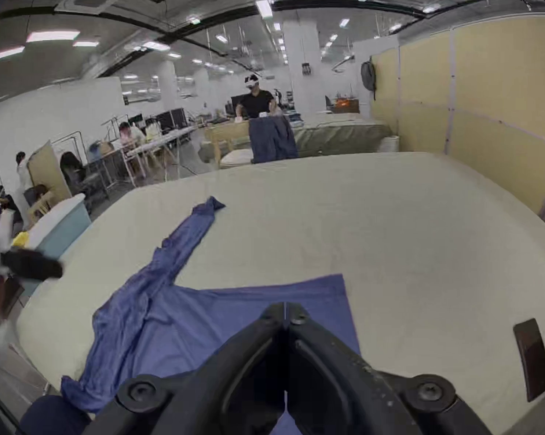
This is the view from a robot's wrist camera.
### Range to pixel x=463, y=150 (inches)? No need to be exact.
39 in.

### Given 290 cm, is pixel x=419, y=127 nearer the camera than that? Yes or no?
Yes.

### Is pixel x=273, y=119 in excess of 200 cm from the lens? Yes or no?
No.

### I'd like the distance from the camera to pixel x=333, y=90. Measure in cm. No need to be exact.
556 cm.

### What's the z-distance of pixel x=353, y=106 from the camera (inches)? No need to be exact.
214 in.

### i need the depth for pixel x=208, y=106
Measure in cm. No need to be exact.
721 cm.

